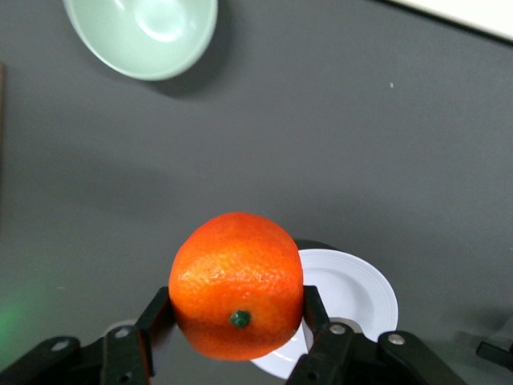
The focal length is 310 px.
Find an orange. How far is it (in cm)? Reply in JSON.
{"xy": [236, 277], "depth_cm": 12.8}
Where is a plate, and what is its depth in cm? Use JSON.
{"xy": [355, 292], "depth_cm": 41.0}
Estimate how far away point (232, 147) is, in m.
0.37
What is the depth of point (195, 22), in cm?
31.2
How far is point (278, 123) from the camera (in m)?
0.36
